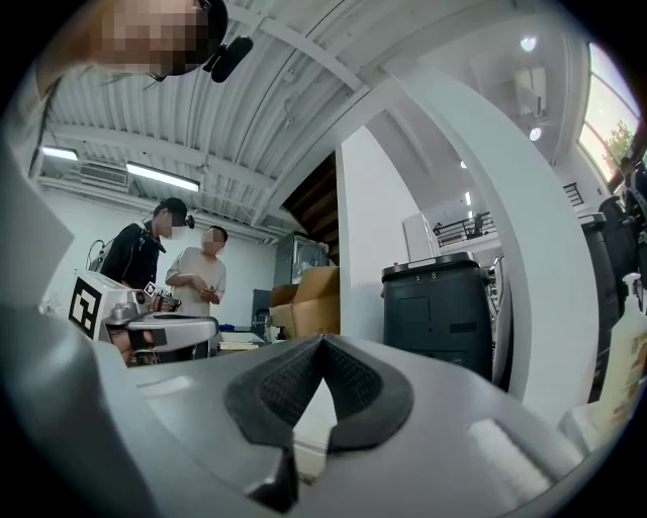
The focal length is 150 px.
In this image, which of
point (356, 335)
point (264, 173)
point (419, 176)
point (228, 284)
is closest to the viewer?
point (356, 335)

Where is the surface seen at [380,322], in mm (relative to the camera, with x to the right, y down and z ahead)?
(426, 472, 1056)

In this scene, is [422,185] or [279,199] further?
[422,185]

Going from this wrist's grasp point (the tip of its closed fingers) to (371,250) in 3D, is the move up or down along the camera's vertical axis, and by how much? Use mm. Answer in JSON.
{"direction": "up", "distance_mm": 121}

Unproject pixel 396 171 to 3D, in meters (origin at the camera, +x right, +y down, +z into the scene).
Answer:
(1.444, -1.726, 2.604)

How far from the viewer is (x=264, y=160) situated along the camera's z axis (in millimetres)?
1791

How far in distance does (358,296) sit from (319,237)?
6.681ft

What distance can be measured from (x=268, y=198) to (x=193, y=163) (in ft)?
3.840

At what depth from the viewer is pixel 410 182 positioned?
4.725 metres

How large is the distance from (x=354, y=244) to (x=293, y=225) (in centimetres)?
223.2

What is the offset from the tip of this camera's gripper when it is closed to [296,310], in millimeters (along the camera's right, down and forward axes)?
(-164, 274, 837)

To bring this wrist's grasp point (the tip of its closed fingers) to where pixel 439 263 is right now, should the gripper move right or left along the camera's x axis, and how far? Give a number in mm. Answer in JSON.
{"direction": "right", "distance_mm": 528}

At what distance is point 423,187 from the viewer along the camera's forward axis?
4689 millimetres

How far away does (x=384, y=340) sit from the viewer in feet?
2.555

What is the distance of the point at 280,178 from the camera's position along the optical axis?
72.93 inches

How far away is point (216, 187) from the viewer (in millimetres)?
2175

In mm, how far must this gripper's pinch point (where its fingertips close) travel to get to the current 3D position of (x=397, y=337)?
794

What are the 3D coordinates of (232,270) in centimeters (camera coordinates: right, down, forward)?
(-198.5, 25.2, 302.8)

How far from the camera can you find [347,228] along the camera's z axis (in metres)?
1.054

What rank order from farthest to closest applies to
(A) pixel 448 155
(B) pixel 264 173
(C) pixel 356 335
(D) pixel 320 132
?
(A) pixel 448 155
(B) pixel 264 173
(D) pixel 320 132
(C) pixel 356 335

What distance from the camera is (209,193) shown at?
2.101 meters

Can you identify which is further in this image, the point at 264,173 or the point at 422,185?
the point at 422,185

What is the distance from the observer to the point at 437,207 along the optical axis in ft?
14.934

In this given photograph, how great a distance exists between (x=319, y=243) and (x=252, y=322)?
7.560 ft

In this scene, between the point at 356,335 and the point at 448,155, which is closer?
the point at 356,335

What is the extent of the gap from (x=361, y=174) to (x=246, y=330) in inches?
78.57

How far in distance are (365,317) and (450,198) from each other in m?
5.588
